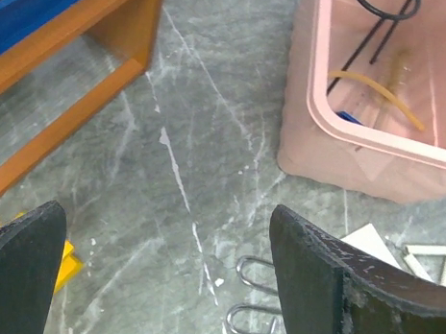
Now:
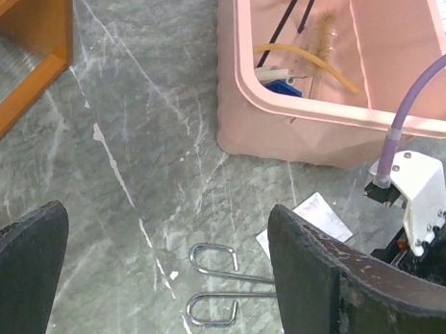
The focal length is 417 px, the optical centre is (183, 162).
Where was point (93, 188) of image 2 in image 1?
[154, 188]
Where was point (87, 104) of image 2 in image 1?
[158, 108]
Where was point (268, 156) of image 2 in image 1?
[325, 181]
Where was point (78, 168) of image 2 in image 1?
[142, 167]
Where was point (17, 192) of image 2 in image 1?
[85, 181]
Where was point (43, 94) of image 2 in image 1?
[119, 94]
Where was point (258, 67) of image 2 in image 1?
[327, 92]
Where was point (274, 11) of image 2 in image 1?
[350, 40]
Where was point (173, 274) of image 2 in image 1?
[218, 281]
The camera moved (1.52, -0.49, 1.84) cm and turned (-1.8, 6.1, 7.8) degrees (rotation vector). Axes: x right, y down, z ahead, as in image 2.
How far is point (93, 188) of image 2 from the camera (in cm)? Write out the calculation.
In image 1: (154, 188)
Lens distortion: small
With the camera's turn undone = (154, 188) rotated by (1.8, -6.1, -7.8) degrees = (112, 182)
Disparity in x = 112 - 93 = 19 px
Pixels from centre = 112 - 183 = -71 px
Depth = (focal length · move right - pixels from centre · move ahead) / disparity = (417 · 1.52 - (-71) · 1.84) / 19 = (633.84 - (-130.64)) / 19 = 764.48 / 19 = 40.2 cm
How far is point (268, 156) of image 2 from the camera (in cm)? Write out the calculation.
In image 1: (325, 181)
Lens distortion: small
With the camera's turn undone = (325, 181) rotated by (1.8, -6.1, -7.8) degrees = (277, 152)
Disparity in x = 277 - 268 = 9 px, too small to triangulate
Estimated depth ≈ 45.8 cm
